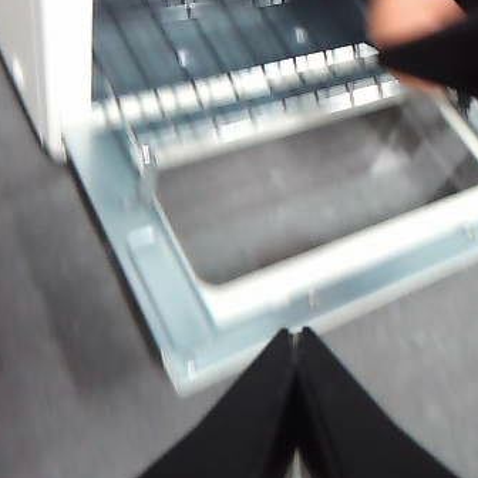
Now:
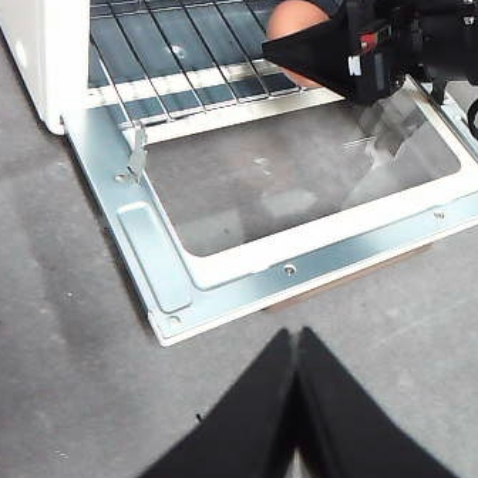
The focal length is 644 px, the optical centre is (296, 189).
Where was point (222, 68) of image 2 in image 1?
[232, 75]
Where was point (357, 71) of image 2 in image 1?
moved
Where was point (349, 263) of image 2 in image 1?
[373, 288]
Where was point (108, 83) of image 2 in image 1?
[111, 97]
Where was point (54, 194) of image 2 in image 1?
[57, 217]
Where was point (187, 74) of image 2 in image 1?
[194, 82]
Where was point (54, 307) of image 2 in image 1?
[60, 343]
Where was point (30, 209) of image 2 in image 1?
[32, 235]
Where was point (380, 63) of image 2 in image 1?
moved
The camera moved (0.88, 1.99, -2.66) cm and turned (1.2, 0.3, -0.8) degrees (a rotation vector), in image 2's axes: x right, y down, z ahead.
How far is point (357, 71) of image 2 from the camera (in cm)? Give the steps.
In image 1: it moved, so can't triangulate
Depth by eye ≈ 40.9 cm
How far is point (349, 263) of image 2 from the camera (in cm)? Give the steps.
In image 1: (373, 288)
Lens distortion: small
With the camera's turn undone = (373, 288) rotated by (-1.2, -0.3, 0.8) degrees = (368, 303)
Shift in y = 303 - 263 = 40 px
Pixels from centre = 303 - 189 = 114 px
Depth = (focal length · move down - pixels from centre · move ahead) / shift = (644 · 1.99 - 114 · (-2.66)) / 40 = (1281.56 - (-303.24)) / 40 = 1584.8 / 40 = 39.6 cm
